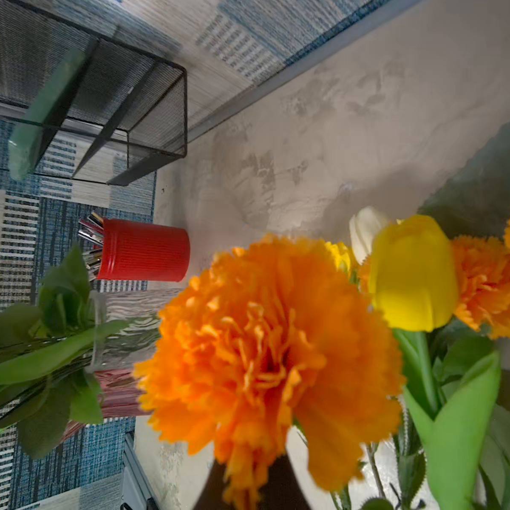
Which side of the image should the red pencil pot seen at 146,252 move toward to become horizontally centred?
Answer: right
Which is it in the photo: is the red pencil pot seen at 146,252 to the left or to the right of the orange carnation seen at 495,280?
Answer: left
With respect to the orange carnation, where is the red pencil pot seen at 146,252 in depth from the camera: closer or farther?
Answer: farther
